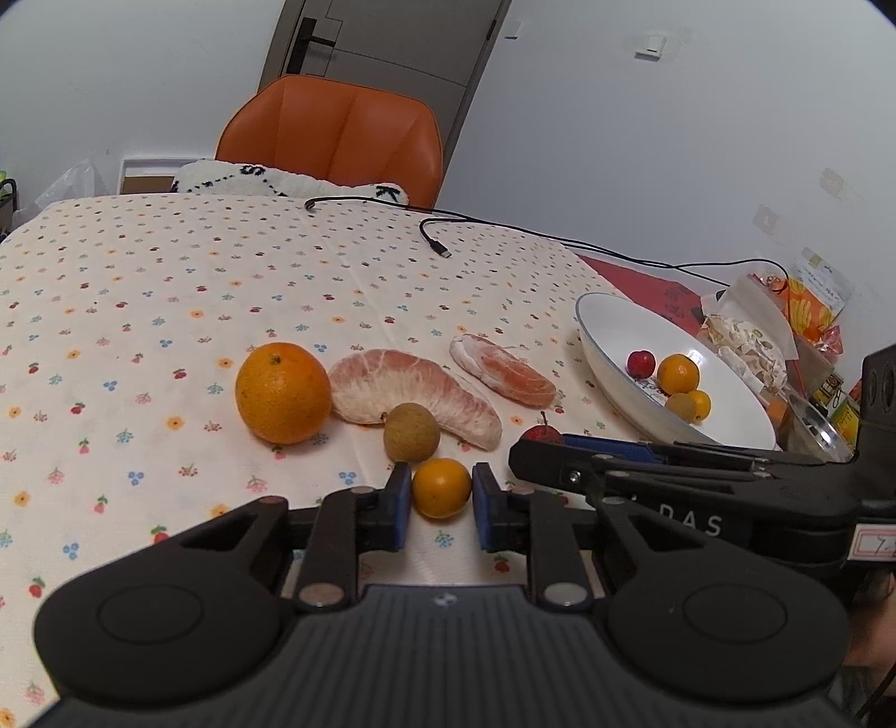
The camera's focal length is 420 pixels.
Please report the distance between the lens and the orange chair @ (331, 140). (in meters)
Close to 0.766 meters.

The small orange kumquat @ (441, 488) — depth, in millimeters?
About 151 millimeters from the camera.

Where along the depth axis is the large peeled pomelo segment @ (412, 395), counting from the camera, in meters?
The camera is 0.197 meters from the large peeled pomelo segment @ (412, 395).

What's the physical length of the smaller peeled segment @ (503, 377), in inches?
About 2.9 inches, I think.

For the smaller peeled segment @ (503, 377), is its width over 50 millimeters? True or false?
false

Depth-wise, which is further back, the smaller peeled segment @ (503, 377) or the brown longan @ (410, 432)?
The more distant is the smaller peeled segment.

